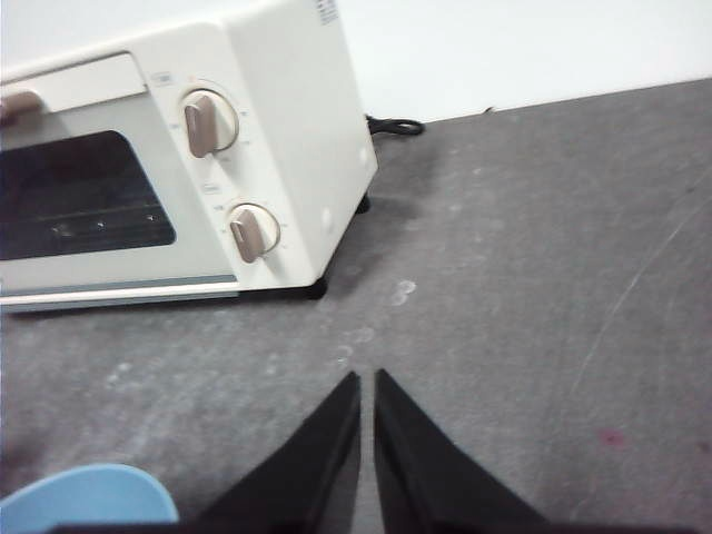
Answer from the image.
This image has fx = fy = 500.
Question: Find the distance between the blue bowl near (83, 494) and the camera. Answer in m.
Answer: Looks like 0.220 m.

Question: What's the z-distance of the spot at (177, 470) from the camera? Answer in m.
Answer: The camera is 0.281 m from the spot at (177, 470).

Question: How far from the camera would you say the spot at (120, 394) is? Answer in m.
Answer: It's roughly 0.351 m from the lens.

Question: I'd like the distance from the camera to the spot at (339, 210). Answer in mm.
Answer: Roughly 406 mm from the viewpoint.

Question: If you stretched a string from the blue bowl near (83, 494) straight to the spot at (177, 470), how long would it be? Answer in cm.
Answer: 6.5 cm

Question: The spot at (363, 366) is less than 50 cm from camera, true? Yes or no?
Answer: yes

